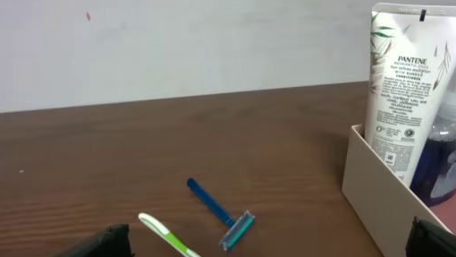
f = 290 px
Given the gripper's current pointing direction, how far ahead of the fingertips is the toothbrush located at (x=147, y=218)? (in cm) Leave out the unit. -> 16.7
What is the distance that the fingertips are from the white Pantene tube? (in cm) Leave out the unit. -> 21.1
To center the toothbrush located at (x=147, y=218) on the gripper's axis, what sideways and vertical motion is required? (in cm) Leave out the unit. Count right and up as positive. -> -12.5, -14.6
